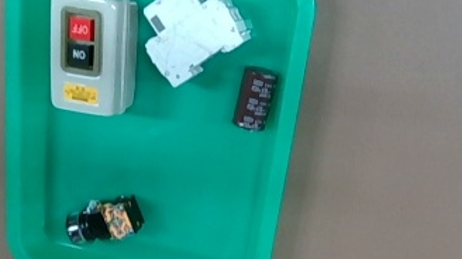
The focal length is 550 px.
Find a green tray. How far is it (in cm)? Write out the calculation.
Pixel: (206, 176)
Edges: (7, 96), (290, 145)
Span in the image = √((290 − 7)² + (145 − 96)²) = 287 px
Real span ≈ 26.0 cm
Distance = focal length × real span / span in the image = 550 × 26.0 / 287 = 49.8 cm
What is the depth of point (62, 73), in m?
0.454
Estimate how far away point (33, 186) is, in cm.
53.6
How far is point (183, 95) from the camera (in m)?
0.498
